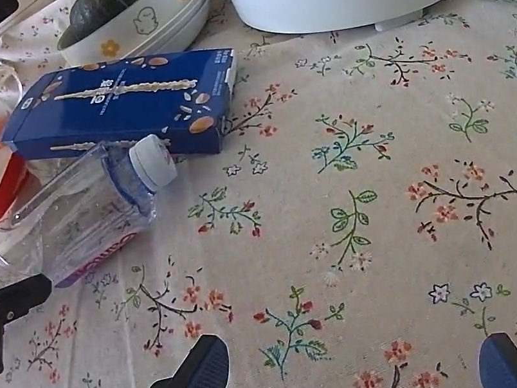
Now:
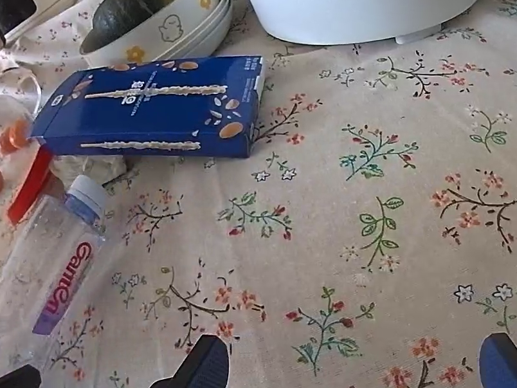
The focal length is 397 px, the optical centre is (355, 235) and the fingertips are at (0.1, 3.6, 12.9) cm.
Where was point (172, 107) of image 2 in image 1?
[144, 104]
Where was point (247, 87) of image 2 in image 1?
[218, 80]
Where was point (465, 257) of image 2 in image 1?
[442, 253]
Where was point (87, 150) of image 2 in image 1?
[57, 152]
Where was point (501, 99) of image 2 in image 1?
[484, 86]
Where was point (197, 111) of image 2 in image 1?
[168, 107]
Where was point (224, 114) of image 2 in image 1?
[193, 109]
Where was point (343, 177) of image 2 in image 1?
[315, 170]
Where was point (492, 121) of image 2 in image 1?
[473, 109]
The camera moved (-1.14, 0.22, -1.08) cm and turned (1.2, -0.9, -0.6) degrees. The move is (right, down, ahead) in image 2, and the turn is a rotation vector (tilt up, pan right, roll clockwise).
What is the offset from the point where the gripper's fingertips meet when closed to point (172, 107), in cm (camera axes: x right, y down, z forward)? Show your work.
Match in image 1: (144, 104)
Lens distortion: too large to triangulate
Estimated depth ~ 23.9 cm
Right of the camera ~ -12.5 cm
Down from the camera ~ -8.7 cm
From the fingertips = (right, down, depth) - fingertips = (-12.5, -8.7, 23.9) - (0.1, 3.6, 12.9) = (-12.6, -12.3, 11.0) cm
Is that point where the fingertips would close? no
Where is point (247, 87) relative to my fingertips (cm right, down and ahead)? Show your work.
Match in image 1: (218, 80)
Lens distortion: too large to triangulate
Estimated depth ~ 25.9 cm
Right of the camera ~ -7.6 cm
Down from the camera ~ -10.5 cm
From the fingertips = (right, down, depth) - fingertips = (-7.6, -10.5, 25.9) - (0.1, 3.6, 12.9) = (-7.7, -14.1, 13.0) cm
Is that point where the fingertips would close? no
